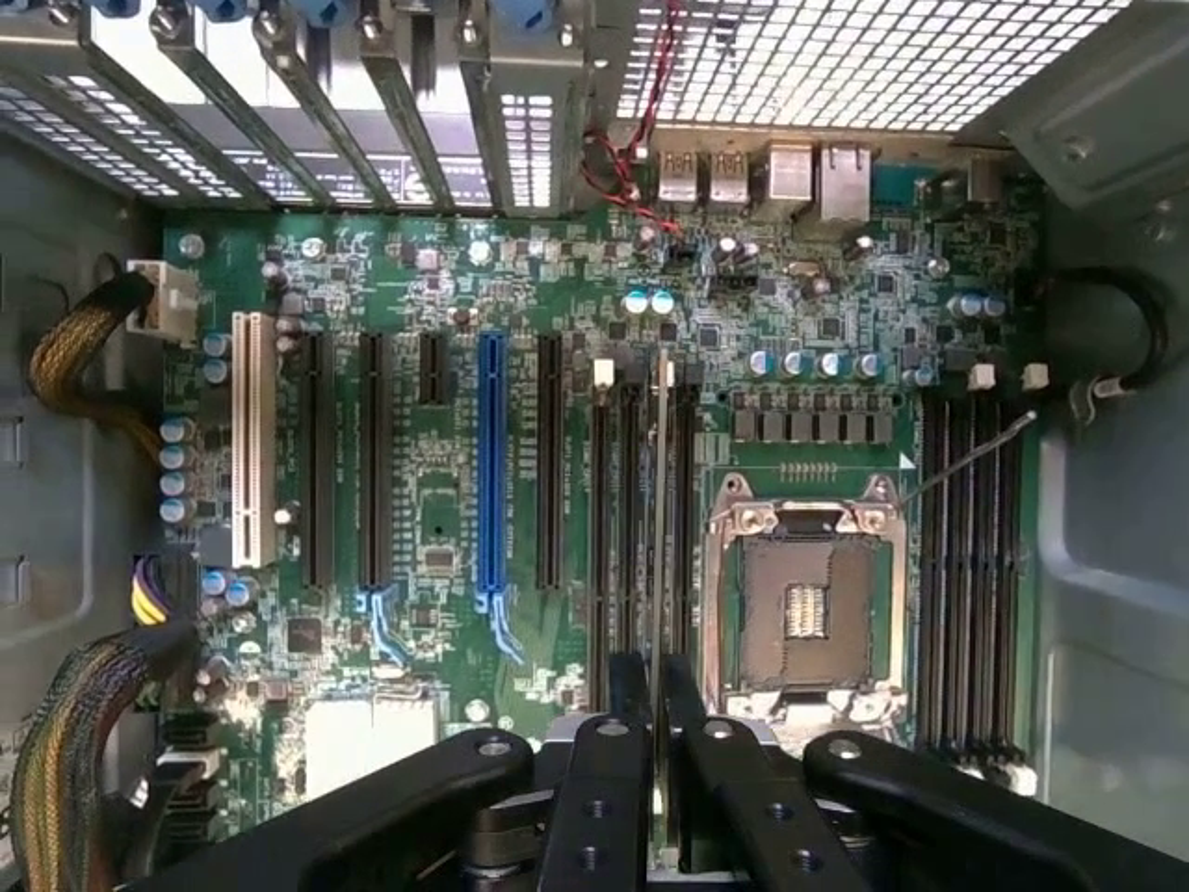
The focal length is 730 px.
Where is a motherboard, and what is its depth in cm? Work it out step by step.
Pixel: (480, 456)
Opposite edges: (166, 525), (1027, 465)
Apparent size = √((1027 − 166)² + (525 − 465)²) = 863 px
True size ≈ 31.3 cm
Distance from the camera = focal length × true size / apparent size = 730 × 31.3 / 863 = 26.5 cm
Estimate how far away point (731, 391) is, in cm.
26.8
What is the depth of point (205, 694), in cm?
24.7
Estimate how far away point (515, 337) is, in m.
0.26
